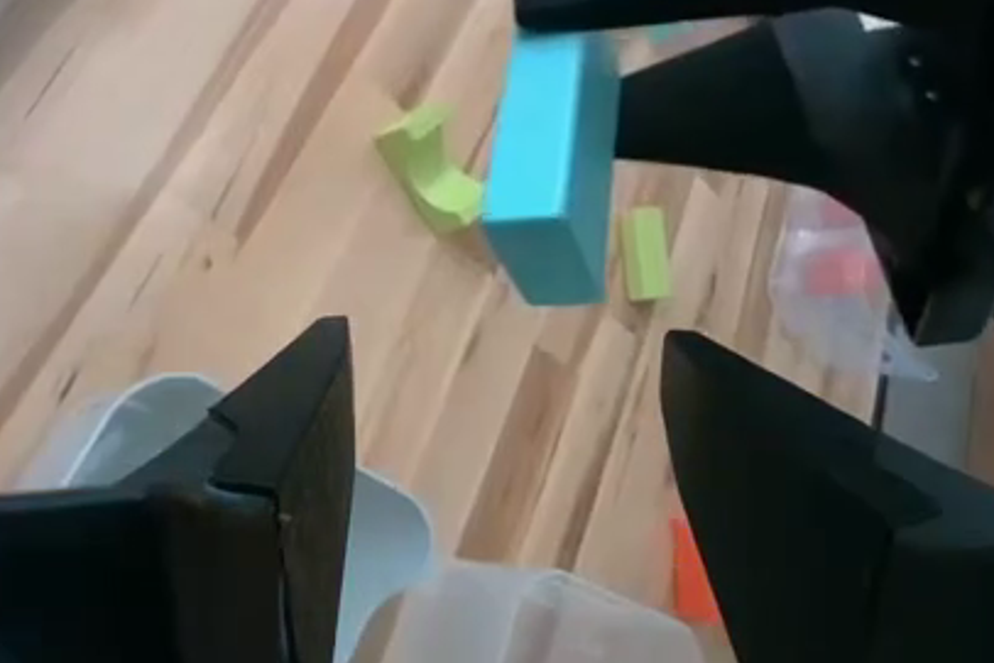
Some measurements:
Q: With respect to the camera, is the cyan block at (556, 118) moved farther or closer when it's brought to the lime green block at (645, 233)?
A: farther
Q: If the robot picked up the cyan block at (556, 118), which way would it have to carry it in the image to reach the lime green block at (645, 233), down or up?
A: down
